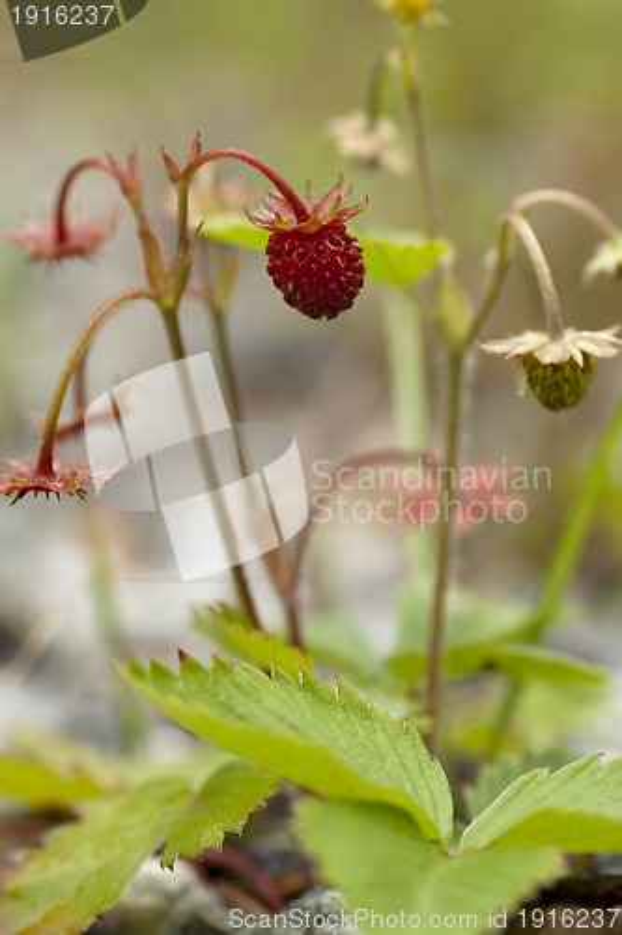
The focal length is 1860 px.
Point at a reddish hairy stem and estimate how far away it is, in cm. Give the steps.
Pixel: (258, 167)
Edge pixels: (197, 156), (307, 208)
Span in the image = sqrt((307 - 197)**2 + (208 - 156)**2) = 122 px
Physical span ~ 1.3 cm
Distance from the camera = focal length * physical span / span in the image = 1860 * 1.3 / 122 = 19.8 cm
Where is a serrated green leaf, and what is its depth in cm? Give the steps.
Pixel: (307, 735)
Edge pixels: (131, 668), (449, 791)
Span in the image = sqrt((449 - 131)**2 + (791 - 668)**2) = 341 px
Physical span ~ 3.3 cm
Distance from the camera = focal length * physical span / span in the image = 1860 * 3.3 / 341 = 18.0 cm
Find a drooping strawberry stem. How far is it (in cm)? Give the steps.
Pixel: (71, 369)
Edge pixels: (38, 472), (120, 292)
Span in the image = sqrt((120 - 38)**2 + (472 - 292)**2) = 198 px
Physical span ~ 2.1 cm
Distance from the camera = focal length * physical span / span in the image = 1860 * 2.1 / 198 = 19.7 cm
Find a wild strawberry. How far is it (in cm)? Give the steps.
Pixel: (314, 251)
Edge pixels: (307, 186), (329, 316)
Span in the image = sqrt((329 - 307)**2 + (316 - 186)**2) = 132 px
Physical span ~ 1.4 cm
Distance from the camera = focal length * physical span / span in the image = 1860 * 1.4 / 132 = 19.7 cm
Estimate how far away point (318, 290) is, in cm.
19.1
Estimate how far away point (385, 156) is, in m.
0.249
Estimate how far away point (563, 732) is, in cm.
28.2
